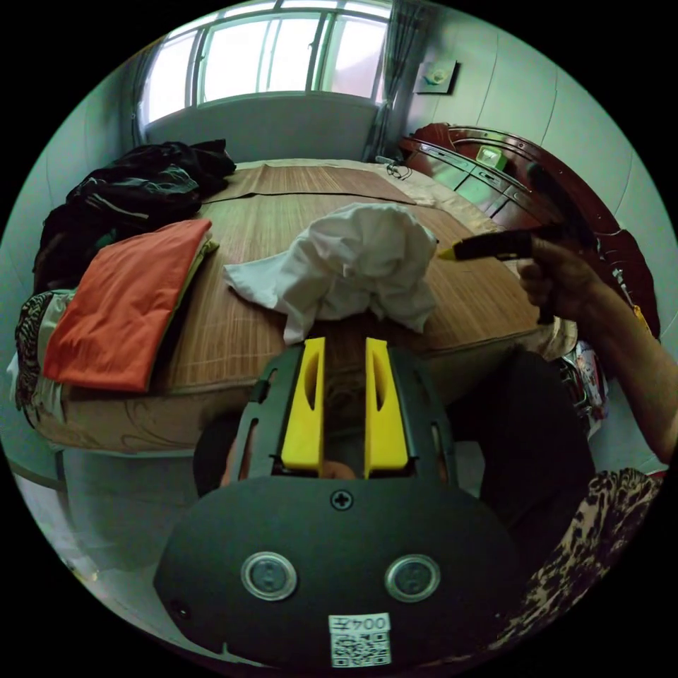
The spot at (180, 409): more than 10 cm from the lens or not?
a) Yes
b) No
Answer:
a
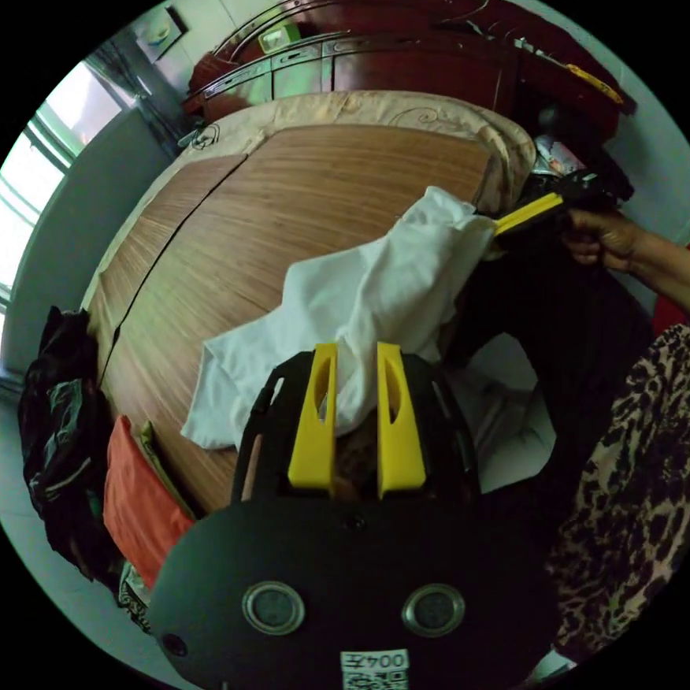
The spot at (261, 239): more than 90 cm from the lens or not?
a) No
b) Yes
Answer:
a
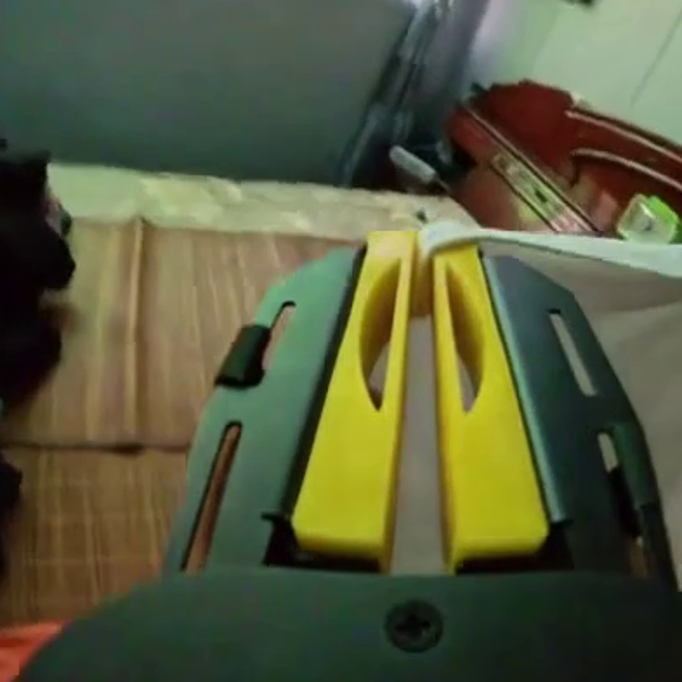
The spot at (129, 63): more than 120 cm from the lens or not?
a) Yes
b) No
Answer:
a
